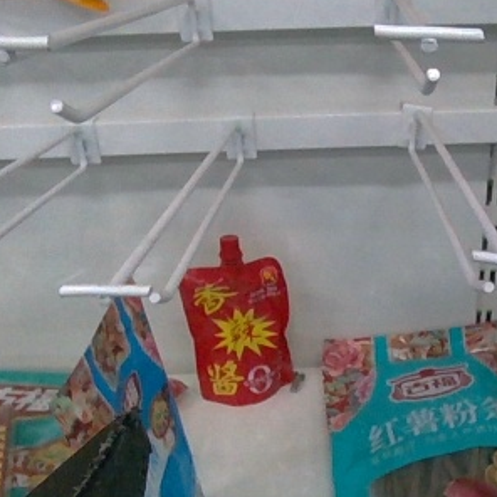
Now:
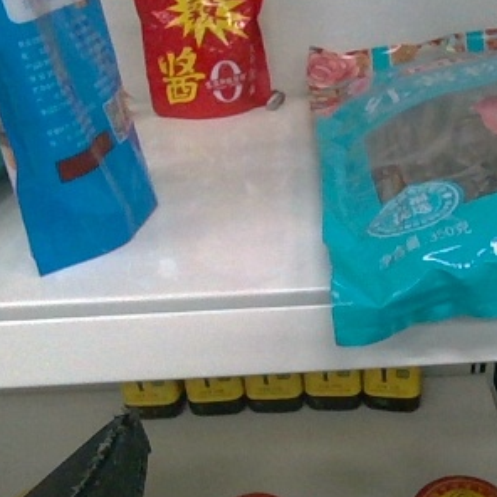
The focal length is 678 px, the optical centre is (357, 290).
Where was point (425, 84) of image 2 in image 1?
[414, 431]
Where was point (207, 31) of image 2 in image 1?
[245, 348]
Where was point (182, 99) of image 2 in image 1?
[225, 393]
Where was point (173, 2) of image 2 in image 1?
[220, 330]
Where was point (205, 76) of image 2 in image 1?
[244, 378]
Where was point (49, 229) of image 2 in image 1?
out of view
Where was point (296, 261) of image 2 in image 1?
out of view
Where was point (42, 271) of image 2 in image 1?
out of view
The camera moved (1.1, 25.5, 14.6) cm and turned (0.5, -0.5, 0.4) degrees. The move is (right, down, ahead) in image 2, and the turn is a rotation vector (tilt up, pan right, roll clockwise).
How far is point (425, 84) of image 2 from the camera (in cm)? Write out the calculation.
In image 1: (414, 431)
Lens distortion: small
Corrected for the turn = (414, 431) rotated by (-0.5, 0.5, -0.4) degrees = (421, 437)
Parallax in y = 437 − 84 = 353 px
Pixels from centre = 437 − 290 = 147 px
Depth = (focal length × move down − pixels from centre × move ahead) / parallax = (678 × 25.5 − 147 × 14.6) / 353 = (17289 − 2146.2) / 353 = 15142.8 / 353 = 42.9 cm
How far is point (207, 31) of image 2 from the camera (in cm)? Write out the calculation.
In image 1: (245, 348)
Lens distortion: small
Corrected for the turn = (245, 348) rotated by (-0.5, 0.5, -0.4) degrees = (251, 355)
Parallax in y = 355 − 31 = 324 px
Pixels from centre = 355 − 290 = 65 px
Depth = (focal length × move down − pixels from centre × move ahead) / parallax = (678 × 25.5 − 65 × 14.6) / 324 = (17289 − 949) / 324 = 16340 / 324 = 50.4 cm
